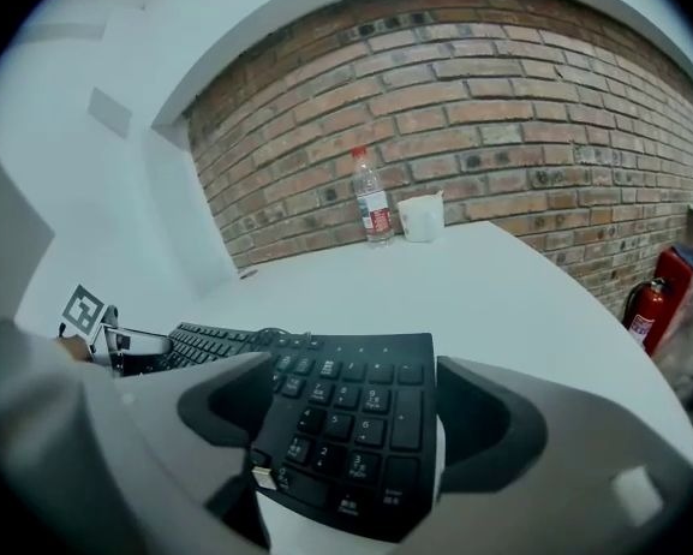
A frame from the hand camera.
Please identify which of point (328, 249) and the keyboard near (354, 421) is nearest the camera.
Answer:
The keyboard near (354, 421), it seems.
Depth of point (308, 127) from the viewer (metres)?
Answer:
Approximately 0.381 metres.
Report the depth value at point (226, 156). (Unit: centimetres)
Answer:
47.6 centimetres or so.
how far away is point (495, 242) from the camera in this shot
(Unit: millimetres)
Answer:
I'd estimate 264 millimetres.
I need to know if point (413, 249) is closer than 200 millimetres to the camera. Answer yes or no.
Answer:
No.
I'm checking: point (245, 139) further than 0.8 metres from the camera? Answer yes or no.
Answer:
No.
